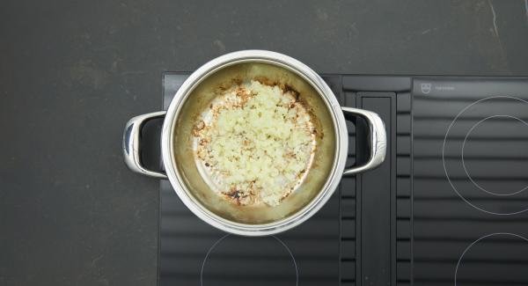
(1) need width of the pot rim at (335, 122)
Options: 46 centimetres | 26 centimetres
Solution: 26 centimetres
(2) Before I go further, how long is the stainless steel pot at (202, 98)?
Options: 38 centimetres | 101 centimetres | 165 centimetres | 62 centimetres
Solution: 38 centimetres
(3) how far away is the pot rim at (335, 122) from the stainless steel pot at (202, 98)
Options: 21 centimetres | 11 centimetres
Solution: 21 centimetres
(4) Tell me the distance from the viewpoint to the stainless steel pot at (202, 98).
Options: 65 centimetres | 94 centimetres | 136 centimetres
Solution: 94 centimetres
